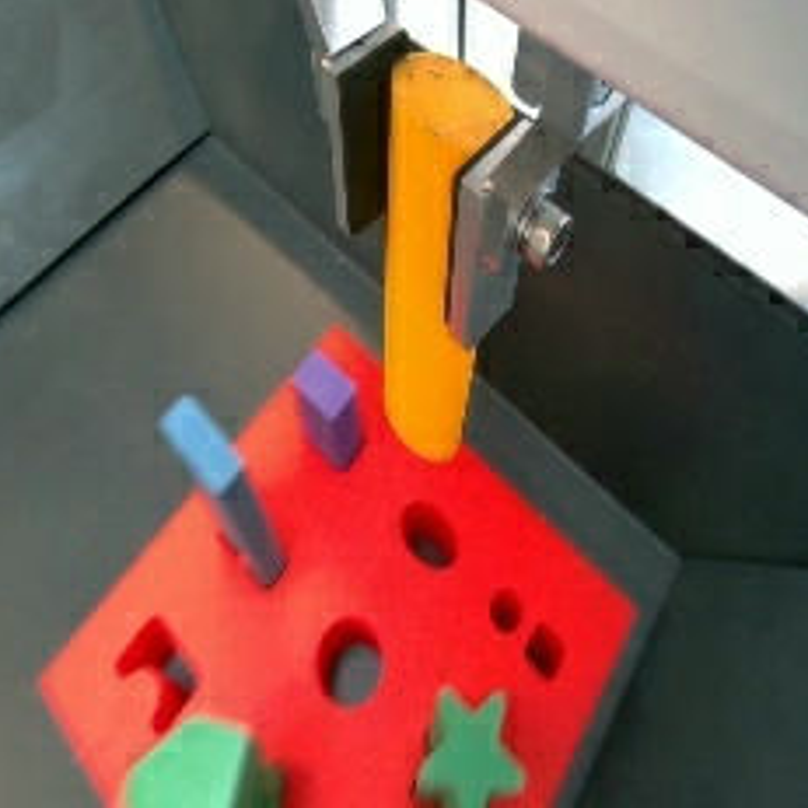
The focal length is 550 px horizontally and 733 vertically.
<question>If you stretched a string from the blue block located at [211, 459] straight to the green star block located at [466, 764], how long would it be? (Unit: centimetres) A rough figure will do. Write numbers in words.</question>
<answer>thirteen centimetres</answer>
